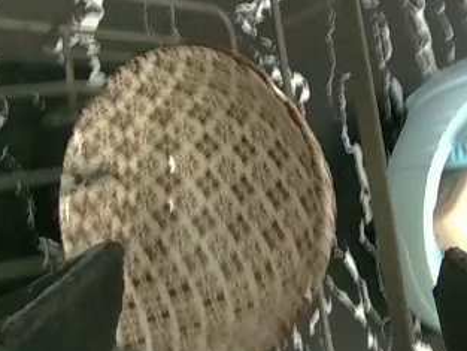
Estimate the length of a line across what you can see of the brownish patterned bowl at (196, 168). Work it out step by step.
Actual span ≈ 11.5 cm
Edges: (116, 73), (279, 341)
Span in pixels = √((279 − 116)² + (341 − 73)²) = 314 px
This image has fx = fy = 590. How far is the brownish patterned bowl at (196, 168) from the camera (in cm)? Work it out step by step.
Depth = focal length × actual span ÷ span in pixels = 590 × 11.5 ÷ 314 = 21.6 cm
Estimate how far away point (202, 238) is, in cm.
23.5
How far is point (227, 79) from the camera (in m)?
0.22
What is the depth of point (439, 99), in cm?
38.0
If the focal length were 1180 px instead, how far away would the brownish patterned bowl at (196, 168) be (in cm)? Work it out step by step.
Depth = focal length × actual span ÷ span in pixels = 1180 × 11.5 ÷ 314 = 43.2 cm
